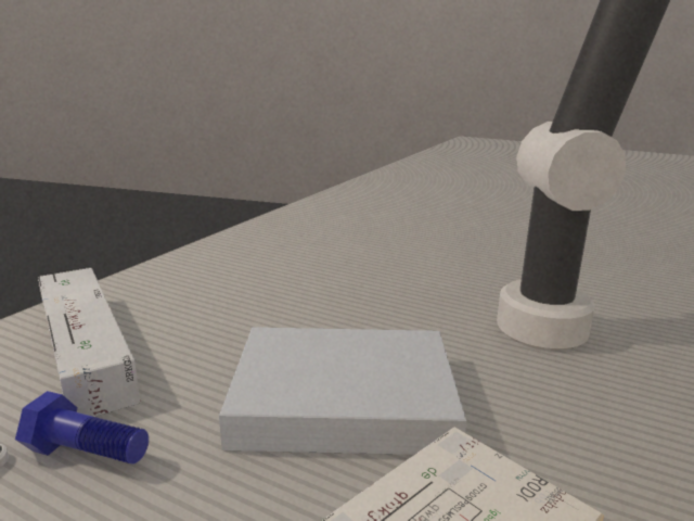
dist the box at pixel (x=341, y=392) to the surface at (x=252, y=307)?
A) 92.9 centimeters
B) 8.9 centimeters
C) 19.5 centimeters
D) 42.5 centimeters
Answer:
C
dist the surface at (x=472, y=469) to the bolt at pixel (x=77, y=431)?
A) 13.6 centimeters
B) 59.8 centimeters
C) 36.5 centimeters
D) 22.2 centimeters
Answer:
D
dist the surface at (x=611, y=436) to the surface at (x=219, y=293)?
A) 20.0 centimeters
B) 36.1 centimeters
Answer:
B
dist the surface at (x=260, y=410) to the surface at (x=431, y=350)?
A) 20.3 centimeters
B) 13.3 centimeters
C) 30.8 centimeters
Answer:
B
